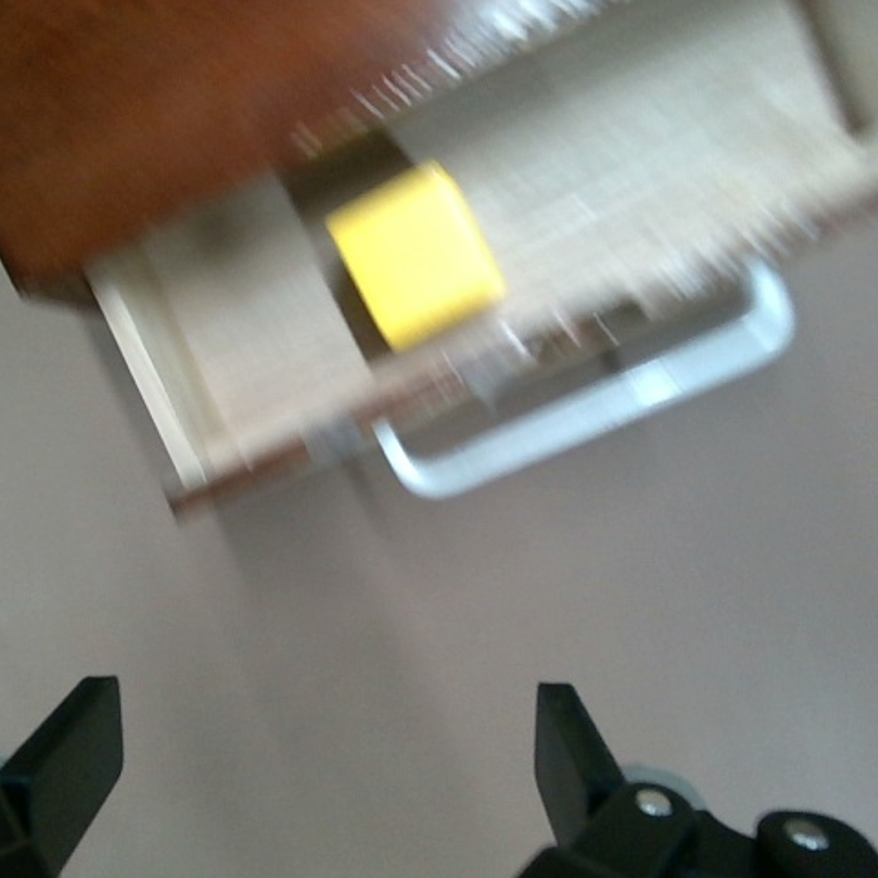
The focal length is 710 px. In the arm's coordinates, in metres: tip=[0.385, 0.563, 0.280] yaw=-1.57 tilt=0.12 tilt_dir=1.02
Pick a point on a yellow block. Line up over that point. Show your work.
Yellow block: at (410, 246)
Where the gripper would land: (408, 512)
Error right in the image: about 0.012 m
Error up in the image: about 0.130 m
Image right, in the arm's axes = (cos(yaw), sin(yaw)) = (cos(-1.57), sin(-1.57)) = (0.001, -1.000)
Image up, in the arm's axes = (-sin(yaw), cos(yaw)) = (1.000, 0.001)
Move = error right * image right + error up * image up = 0.012 * (0.001, -1.000) + 0.130 * (1.000, 0.001) = (0.130, -0.012) m
New position = tip + move = (0.385, 0.563) + (0.130, -0.012) = (0.515, 0.551) m
Length of the move = sqrt(0.130^2 + (-0.012)^2) = 0.131 m
Already lined up (within 0.02 m)? 0.131 >= 0.02, so no
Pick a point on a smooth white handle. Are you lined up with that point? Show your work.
Smooth white handle: at (728, 352)
Where the gripper would land: (408, 512)
Error right in the image: about 0.129 m
Error up in the image: about 0.086 m
Image right, in the arm's axes = (cos(yaw), sin(yaw)) = (cos(-1.57), sin(-1.57)) = (0.001, -1.000)
Image up, in the arm's axes = (-sin(yaw), cos(yaw)) = (1.000, 0.001)
Move = error right * image right + error up * image up = 0.129 * (0.001, -1.000) + 0.086 * (1.000, 0.001) = (0.086, -0.129) m
New position = tip + move = (0.385, 0.563) + (0.086, -0.129) = (0.471, 0.434) m
Length of the move = sqrt(0.086^2 + (-0.129)^2) = 0.155 m
Lined up (within 0.02 m)? 0.155 >= 0.02, so no
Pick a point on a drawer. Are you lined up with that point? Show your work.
Drawer: at (655, 150)
Where the gripper would land: (408, 512)
Error right in the image: about 0.117 m
Error up in the image: about 0.177 m
Image right, in the arm's axes = (cos(yaw), sin(yaw)) = (cos(-1.57), sin(-1.57)) = (0.001, -1.000)
Image up, in the arm's axes = (-sin(yaw), cos(yaw)) = (1.000, 0.001)
Move = error right * image right + error up * image up = 0.117 * (0.001, -1.000) + 0.177 * (1.000, 0.001) = (0.177, -0.117) m
New position = tip + move = (0.385, 0.563) + (0.177, -0.117) = (0.562, 0.446) m
Length of the move = sqrt(0.177^2 + (-0.117)^2) = 0.212 m
Lined up (within 0.02 m)? 0.212 >= 0.02, so no
